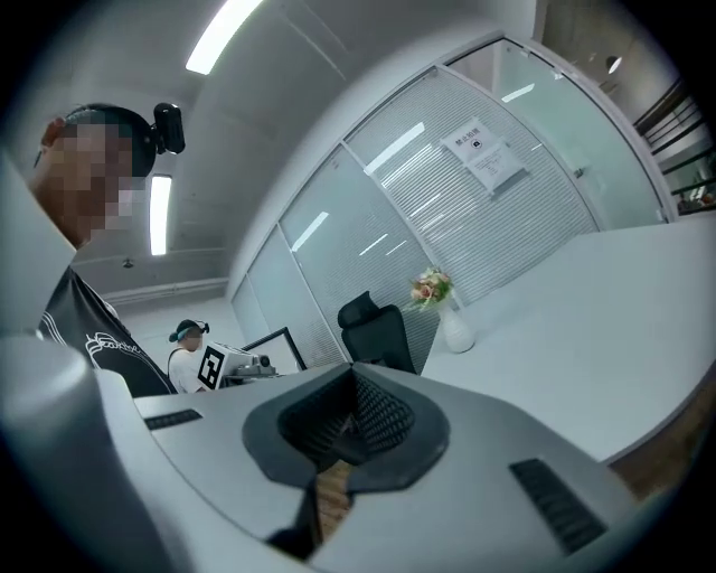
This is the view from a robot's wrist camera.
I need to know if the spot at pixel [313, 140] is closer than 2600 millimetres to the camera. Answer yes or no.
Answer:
yes
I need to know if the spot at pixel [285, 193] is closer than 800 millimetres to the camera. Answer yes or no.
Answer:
no
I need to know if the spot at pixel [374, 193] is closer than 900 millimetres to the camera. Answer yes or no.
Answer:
no
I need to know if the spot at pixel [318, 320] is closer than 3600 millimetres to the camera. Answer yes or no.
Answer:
yes
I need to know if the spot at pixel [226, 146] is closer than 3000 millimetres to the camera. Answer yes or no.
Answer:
yes
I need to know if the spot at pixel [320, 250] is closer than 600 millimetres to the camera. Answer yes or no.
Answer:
no
